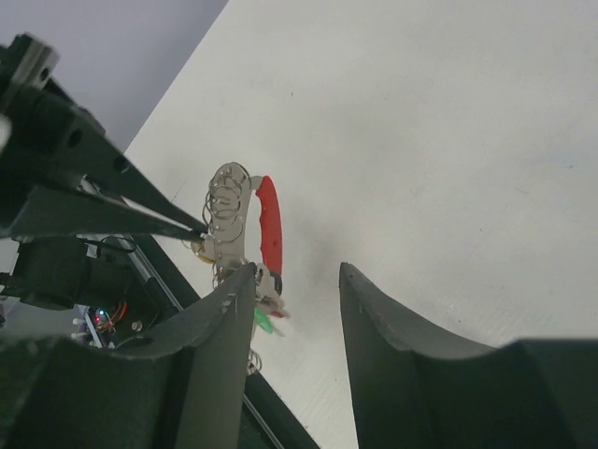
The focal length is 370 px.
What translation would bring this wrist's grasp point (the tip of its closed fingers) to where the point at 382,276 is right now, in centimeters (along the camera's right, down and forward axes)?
(7.4, 2.4, 17.2)

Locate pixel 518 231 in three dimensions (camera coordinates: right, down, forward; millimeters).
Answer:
(167, 2, 276)

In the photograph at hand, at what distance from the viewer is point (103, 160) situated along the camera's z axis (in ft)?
0.509

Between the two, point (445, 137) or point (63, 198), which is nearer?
point (63, 198)

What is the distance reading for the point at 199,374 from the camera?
0.233ft

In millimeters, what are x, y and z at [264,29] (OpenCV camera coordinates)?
(-54, -307, 557)

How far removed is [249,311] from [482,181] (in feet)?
0.823

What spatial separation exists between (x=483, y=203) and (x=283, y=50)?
36.2 cm

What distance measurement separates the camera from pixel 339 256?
13.84 inches

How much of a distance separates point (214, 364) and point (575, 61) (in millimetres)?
369

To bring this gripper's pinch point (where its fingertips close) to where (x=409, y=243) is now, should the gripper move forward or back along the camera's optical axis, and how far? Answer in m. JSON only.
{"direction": "forward", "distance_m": 0.169}

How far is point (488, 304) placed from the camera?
10.64 inches

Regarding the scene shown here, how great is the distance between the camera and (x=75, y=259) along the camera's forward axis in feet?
1.391

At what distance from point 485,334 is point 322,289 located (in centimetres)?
14.3

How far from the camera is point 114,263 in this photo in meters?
0.520

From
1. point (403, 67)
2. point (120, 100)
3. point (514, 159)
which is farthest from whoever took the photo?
point (120, 100)

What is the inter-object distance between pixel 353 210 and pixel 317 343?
132 mm

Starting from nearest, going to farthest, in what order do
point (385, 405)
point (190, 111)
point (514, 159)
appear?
point (385, 405), point (514, 159), point (190, 111)

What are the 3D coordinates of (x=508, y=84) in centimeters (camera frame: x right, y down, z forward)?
(18.6, -12.9, 32.1)

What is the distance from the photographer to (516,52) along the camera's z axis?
0.328 m

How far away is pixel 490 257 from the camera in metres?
0.281

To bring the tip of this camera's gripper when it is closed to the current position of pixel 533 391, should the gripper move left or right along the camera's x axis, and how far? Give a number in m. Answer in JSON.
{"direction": "right", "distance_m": 0.022}

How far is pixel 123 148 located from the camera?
733 millimetres

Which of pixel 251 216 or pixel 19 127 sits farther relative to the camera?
pixel 251 216

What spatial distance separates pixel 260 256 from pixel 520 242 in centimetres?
25.0

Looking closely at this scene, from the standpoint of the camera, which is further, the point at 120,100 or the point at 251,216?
the point at 120,100

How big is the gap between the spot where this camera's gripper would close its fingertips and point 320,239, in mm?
222
